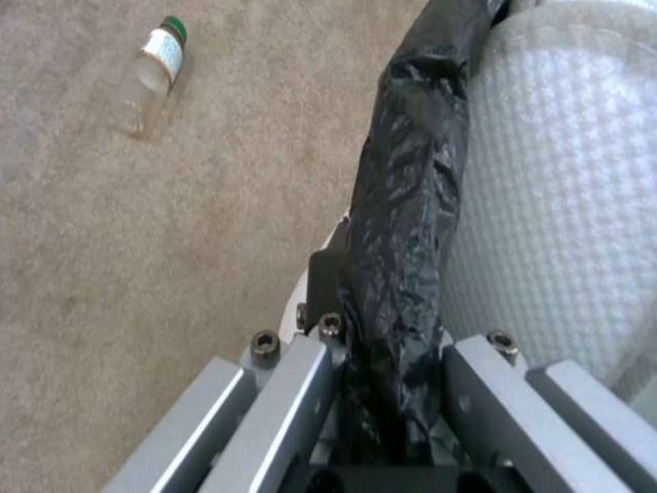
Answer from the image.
Query: Depth to the spot at pixel column 207, row 326, please.
Result: About 0.40 m.
Query: Depth to the spot at pixel column 305, row 95, please.
Result: About 0.59 m.
Query: Depth to the spot at pixel column 172, row 110, please.
Result: About 0.50 m.
Query: Depth to the spot at pixel column 83, row 78, please.
Result: About 0.48 m.
Query: Depth to the spot at pixel column 105, row 419, please.
Result: About 0.34 m.
